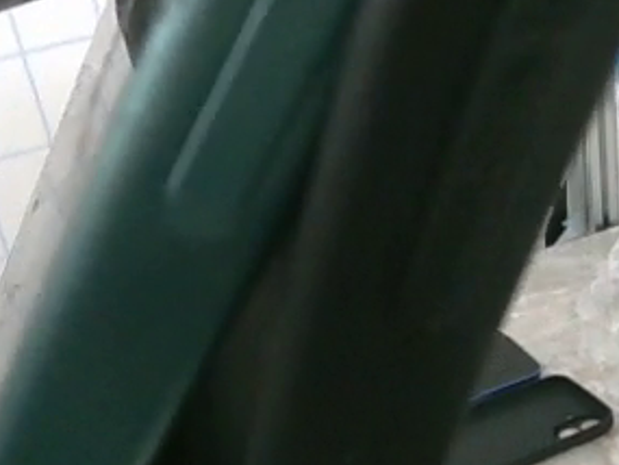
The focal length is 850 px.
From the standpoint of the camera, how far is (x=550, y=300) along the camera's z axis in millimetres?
760

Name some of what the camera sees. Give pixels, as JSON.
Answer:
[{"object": "teal phone case", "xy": [163, 268]}]

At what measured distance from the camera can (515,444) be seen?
581 mm

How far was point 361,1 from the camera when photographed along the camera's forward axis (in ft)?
0.177

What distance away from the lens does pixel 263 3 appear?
55 millimetres

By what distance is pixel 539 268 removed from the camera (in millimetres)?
815

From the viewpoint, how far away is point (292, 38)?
5.5 cm

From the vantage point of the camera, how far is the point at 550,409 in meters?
0.609
